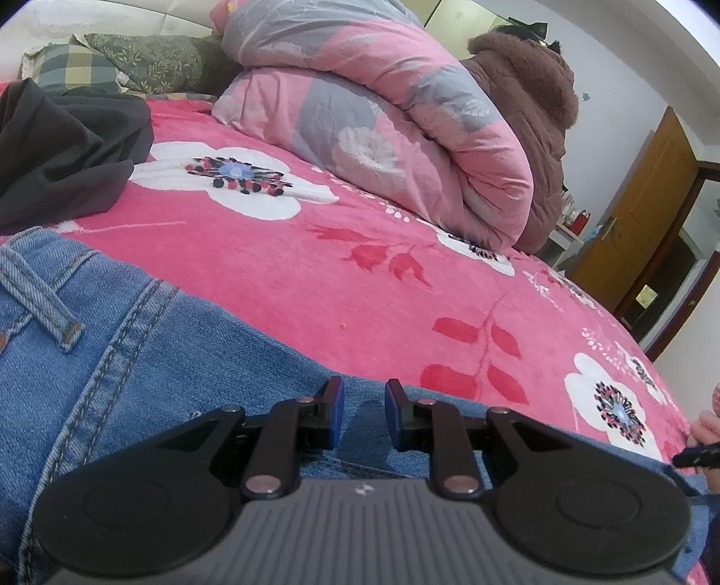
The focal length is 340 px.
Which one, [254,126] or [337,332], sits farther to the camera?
[254,126]

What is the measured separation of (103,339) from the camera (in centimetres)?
9.6

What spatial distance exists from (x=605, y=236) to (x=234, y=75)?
2.27m

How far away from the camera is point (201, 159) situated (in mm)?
347

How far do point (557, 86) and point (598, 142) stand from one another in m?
1.76

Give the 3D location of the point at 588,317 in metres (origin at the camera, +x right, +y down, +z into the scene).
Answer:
(0.541, 0.024, 0.671)

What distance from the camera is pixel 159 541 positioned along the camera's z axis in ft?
0.12

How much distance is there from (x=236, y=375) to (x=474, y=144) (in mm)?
563

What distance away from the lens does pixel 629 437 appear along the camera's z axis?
0.31 metres

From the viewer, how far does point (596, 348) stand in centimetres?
51.3

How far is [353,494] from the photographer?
0.190ft

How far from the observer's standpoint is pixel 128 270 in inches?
4.70

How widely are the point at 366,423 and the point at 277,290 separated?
12.0 centimetres

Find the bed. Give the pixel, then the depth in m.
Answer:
(360, 279), 0.300 m

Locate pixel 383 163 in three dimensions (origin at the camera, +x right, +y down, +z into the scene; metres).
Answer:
(0.037, -0.250, 0.547)

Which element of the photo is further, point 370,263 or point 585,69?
point 585,69

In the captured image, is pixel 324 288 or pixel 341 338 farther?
pixel 324 288

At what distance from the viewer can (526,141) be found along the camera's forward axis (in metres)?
0.78
